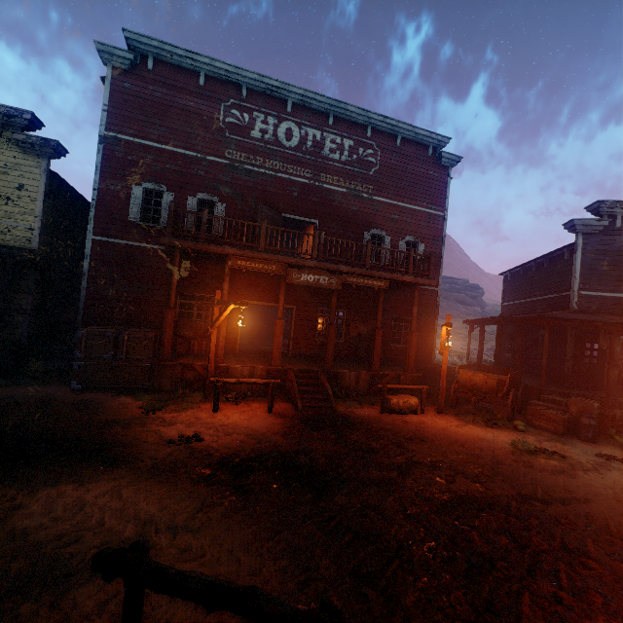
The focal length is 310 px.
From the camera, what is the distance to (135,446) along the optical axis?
6.02 metres

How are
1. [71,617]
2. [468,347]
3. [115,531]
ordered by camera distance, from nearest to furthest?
[71,617] → [115,531] → [468,347]

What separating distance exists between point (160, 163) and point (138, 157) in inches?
30.3

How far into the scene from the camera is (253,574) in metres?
3.35

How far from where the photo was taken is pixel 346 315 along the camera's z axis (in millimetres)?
14906

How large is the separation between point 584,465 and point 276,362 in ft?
28.5

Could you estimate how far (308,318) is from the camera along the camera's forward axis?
563 inches

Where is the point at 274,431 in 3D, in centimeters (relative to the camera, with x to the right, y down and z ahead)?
(-88, 291, 753)

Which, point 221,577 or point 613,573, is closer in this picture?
point 221,577

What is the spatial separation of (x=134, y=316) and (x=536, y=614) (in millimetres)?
13154

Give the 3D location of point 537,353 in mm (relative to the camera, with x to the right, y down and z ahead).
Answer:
(11557, 2162, 15906)

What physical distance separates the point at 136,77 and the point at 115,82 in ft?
2.65

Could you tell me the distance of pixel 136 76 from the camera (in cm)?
1211

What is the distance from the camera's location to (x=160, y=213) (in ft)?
41.2

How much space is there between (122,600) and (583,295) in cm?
1735

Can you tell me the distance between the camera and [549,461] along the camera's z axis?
24.0ft

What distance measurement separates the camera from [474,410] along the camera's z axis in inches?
456

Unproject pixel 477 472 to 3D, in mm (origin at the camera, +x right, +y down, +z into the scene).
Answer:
(3407, 3307, 6395)

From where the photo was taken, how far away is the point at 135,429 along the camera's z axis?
6832mm

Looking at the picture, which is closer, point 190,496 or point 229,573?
point 229,573

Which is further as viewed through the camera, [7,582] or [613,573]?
[613,573]

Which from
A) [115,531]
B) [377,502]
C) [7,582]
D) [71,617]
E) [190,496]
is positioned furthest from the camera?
[377,502]

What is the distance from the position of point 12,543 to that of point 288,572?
10.0ft
